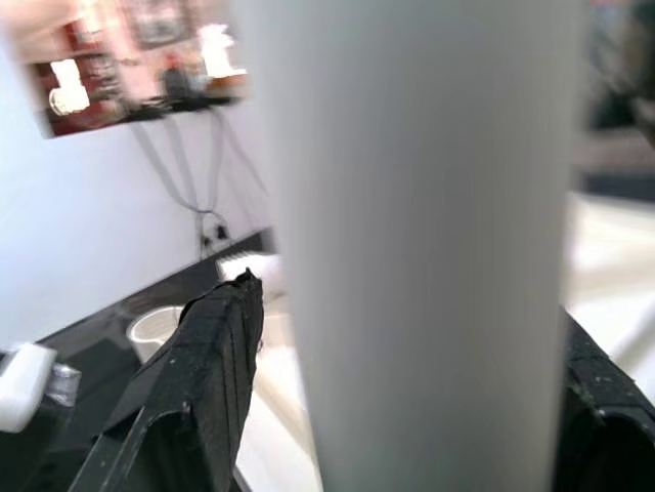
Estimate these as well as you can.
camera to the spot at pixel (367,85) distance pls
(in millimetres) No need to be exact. 39
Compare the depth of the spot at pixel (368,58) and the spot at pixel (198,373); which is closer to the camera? spot at pixel (368,58)
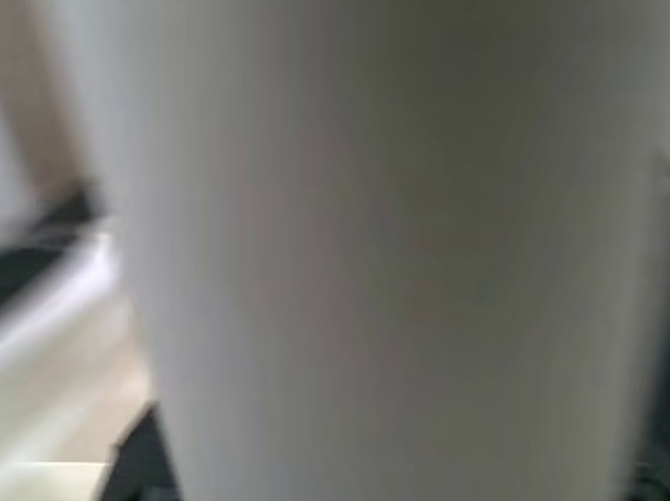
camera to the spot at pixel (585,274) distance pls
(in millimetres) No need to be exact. 49
